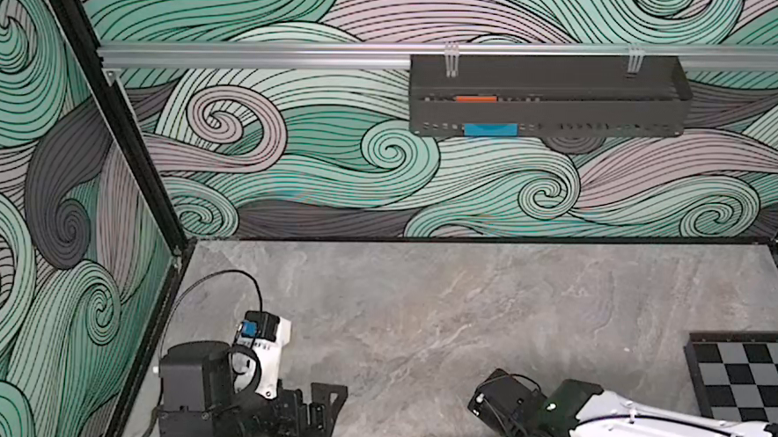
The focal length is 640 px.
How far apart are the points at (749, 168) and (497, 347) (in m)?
0.575
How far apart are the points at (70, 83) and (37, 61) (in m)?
0.079
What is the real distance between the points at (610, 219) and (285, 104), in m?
0.632
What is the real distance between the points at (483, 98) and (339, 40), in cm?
23.6
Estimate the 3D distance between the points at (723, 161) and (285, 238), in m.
0.835
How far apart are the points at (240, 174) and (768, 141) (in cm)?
93.7
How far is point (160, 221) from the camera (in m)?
1.203
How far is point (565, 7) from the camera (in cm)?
93.3
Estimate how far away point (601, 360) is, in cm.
106.5
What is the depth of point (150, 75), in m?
1.012
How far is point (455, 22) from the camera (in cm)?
95.1
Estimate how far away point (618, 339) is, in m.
1.090
